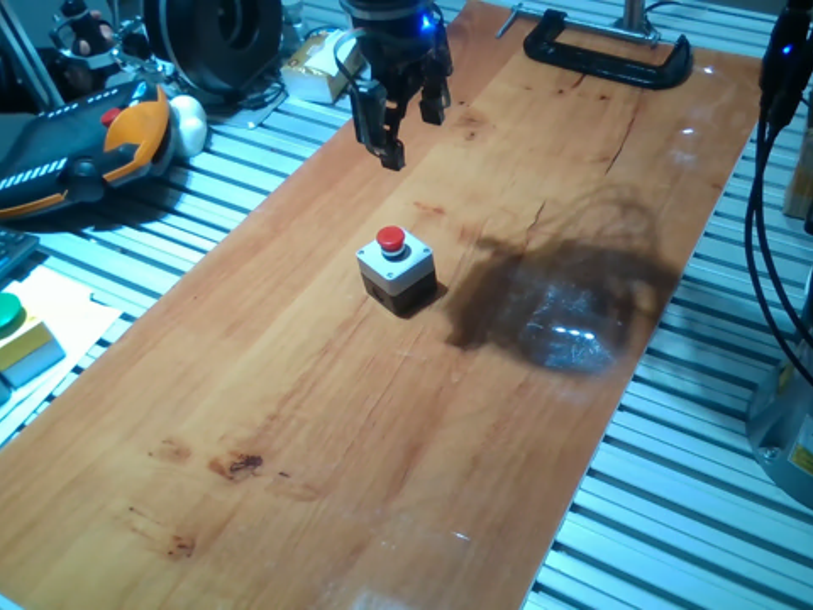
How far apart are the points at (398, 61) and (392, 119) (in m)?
0.062
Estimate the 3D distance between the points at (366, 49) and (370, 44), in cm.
0.9
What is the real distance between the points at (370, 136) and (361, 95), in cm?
4.5
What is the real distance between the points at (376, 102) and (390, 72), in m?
0.035
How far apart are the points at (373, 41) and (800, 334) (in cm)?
48.1
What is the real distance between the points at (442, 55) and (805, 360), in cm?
47.6
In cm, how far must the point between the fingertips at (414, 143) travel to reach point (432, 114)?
4.4
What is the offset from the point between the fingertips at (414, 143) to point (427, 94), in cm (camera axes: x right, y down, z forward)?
1.5, -5.3, 0.0
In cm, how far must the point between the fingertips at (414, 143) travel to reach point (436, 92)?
5.9
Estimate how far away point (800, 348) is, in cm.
72.3
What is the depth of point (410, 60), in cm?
73.4
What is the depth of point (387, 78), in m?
0.745
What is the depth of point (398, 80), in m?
0.760
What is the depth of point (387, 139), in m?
0.779
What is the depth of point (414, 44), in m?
0.725
